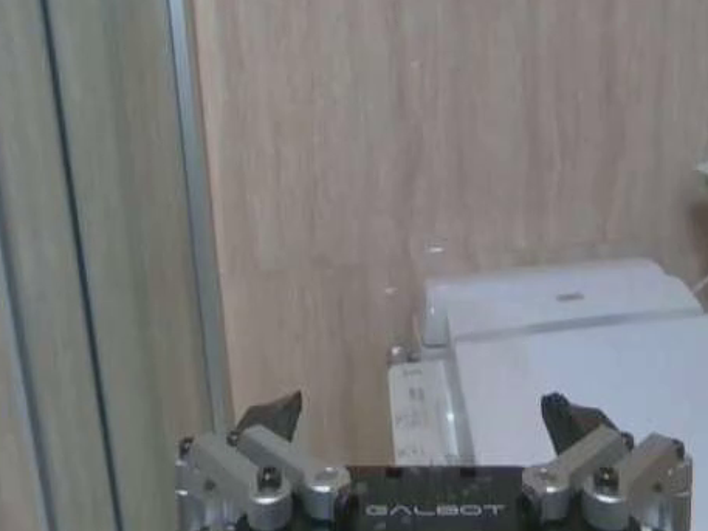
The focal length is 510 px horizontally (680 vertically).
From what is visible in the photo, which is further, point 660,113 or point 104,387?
point 660,113

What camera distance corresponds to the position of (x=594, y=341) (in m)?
0.661

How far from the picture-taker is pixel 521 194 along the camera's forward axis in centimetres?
95.8

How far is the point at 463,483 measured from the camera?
148 mm

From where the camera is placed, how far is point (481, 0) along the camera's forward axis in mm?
896

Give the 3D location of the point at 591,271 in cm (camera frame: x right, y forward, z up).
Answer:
(40.7, 82.3, -0.8)

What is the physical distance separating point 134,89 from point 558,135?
76.5 centimetres

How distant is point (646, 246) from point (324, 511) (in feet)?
3.426

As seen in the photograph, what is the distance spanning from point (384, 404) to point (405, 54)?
0.515 meters

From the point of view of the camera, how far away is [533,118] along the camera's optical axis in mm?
931

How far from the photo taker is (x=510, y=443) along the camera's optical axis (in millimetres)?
576

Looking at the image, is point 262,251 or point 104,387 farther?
point 262,251

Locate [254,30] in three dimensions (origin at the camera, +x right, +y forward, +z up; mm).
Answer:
(-176, 925, 320)

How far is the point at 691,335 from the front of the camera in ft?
2.118

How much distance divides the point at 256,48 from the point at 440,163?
0.374 m

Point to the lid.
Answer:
(645, 426)

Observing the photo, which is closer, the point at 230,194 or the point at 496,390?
the point at 496,390

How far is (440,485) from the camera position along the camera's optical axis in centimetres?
14.8
